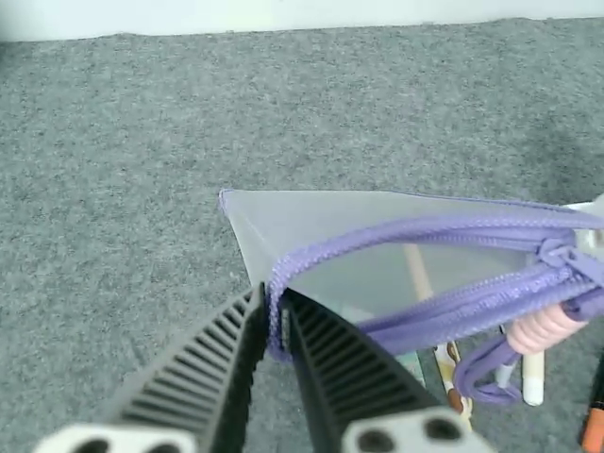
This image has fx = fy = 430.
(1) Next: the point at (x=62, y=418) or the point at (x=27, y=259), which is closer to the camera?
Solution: The point at (x=62, y=418)
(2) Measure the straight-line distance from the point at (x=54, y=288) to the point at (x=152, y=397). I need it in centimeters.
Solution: 25.9 cm
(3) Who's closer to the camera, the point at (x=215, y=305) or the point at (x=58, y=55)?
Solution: The point at (x=215, y=305)
